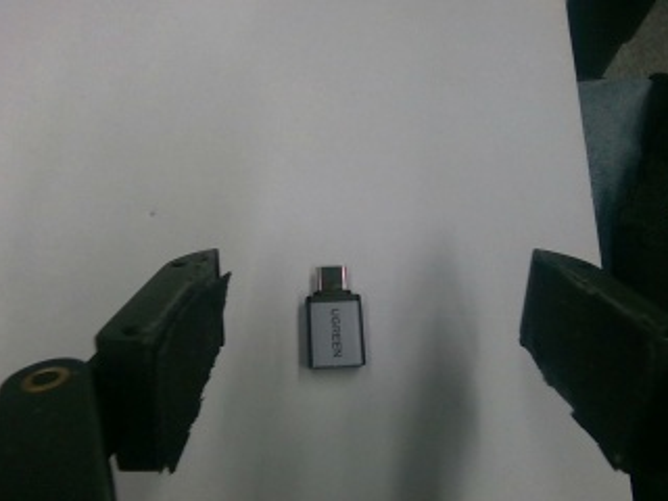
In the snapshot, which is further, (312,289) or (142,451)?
(312,289)

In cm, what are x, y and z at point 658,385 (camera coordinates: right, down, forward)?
(4.7, 2.0, 6.6)

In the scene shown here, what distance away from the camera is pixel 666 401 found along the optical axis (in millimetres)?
66

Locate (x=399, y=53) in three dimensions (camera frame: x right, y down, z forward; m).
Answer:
(0.023, -0.067, 0.155)

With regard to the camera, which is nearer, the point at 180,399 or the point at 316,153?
the point at 180,399

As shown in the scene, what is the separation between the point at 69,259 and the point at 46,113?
48 mm

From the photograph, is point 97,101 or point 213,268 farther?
point 97,101

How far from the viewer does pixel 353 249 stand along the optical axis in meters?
0.13

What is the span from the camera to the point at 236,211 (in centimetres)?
13.2

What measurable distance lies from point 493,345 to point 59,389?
0.11 metres

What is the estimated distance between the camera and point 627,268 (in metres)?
0.21

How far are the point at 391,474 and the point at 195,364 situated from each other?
2.52 inches

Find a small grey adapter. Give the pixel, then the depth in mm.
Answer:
(335, 328), 117 mm

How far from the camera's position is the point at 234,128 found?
0.14 meters

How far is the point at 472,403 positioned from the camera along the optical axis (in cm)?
12.2

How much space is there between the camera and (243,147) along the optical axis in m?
0.14

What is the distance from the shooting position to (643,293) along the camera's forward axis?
7.96 inches

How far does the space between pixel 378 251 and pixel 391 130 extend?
0.04 metres
